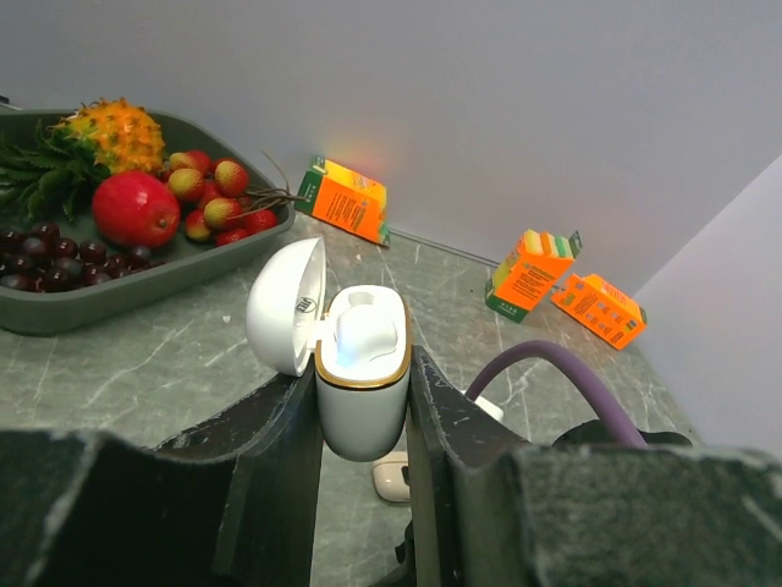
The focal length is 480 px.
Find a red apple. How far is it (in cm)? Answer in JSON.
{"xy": [135, 207], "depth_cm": 46.4}
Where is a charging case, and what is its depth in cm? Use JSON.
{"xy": [359, 341], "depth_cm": 10.9}
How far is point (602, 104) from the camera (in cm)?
73.8
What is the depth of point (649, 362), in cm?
95.8
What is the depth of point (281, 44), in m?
0.626
